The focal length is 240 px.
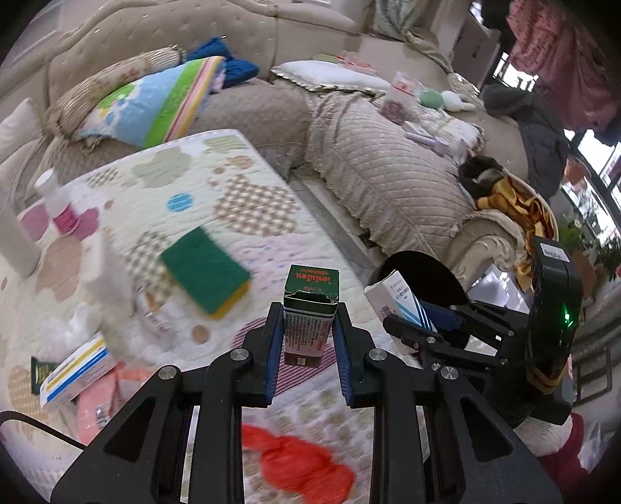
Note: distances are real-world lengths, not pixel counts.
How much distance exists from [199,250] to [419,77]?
5.464 feet

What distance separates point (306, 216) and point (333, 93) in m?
1.05

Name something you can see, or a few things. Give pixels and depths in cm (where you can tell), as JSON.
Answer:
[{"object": "beige sofa", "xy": [388, 178], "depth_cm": 81.8}, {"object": "pink-labelled bottle", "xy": [58, 201]}, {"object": "small green carton", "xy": [308, 310], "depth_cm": 10.5}, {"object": "table", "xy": [248, 185], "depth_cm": 36.9}, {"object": "round black bin", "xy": [422, 279], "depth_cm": 41.3}]

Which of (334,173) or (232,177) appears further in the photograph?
(334,173)

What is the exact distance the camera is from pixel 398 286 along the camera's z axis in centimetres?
19.3

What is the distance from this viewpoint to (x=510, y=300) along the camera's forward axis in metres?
0.89

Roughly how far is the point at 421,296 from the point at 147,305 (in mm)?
458

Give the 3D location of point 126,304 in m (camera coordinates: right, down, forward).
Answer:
(-0.193, 0.054, 0.198)

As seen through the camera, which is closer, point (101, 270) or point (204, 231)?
point (101, 270)

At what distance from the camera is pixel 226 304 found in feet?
0.83

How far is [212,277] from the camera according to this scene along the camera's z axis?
0.24 metres

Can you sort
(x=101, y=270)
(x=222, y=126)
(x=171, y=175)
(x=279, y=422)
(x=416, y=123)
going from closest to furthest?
(x=101, y=270) → (x=279, y=422) → (x=171, y=175) → (x=222, y=126) → (x=416, y=123)

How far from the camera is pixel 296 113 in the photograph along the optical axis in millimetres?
990

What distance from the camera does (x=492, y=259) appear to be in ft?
1.90

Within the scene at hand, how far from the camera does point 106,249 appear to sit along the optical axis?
0.558ft

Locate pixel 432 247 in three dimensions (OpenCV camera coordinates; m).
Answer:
(0.415, -0.020, 0.721)

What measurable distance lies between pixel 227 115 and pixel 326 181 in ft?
1.87

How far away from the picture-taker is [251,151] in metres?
0.44
